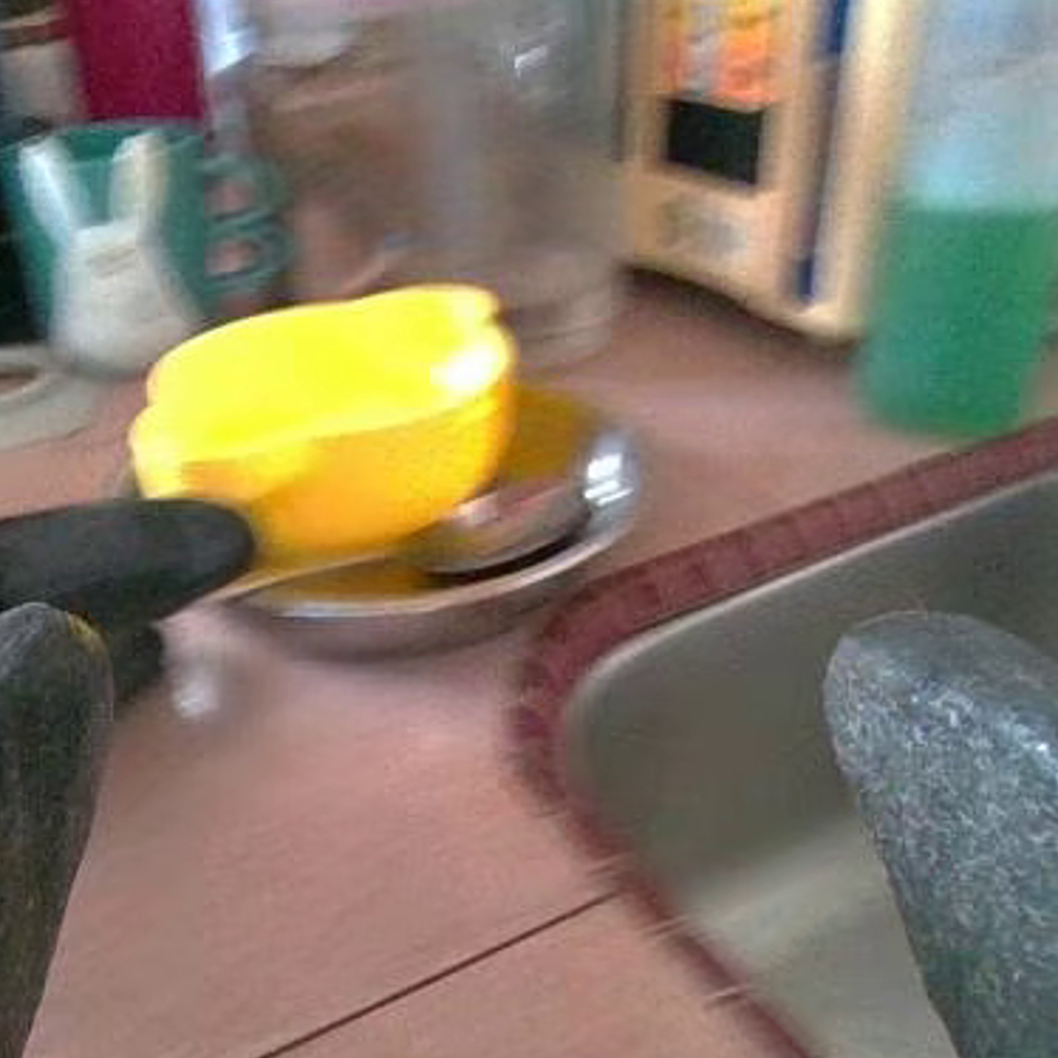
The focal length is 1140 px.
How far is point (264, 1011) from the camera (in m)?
0.222
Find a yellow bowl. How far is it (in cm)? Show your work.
Pixel: (374, 459)
Opposite edges: (133, 461), (510, 399)
Size in the image = √((510 - 133)² + (461 - 399)²) = 382 px
Real size ≈ 10.9 cm
Distance = focal length · real size / size in the image = 1140 · 10.9 / 382 = 32.5 cm
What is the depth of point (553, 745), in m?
0.288
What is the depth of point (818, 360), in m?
0.457
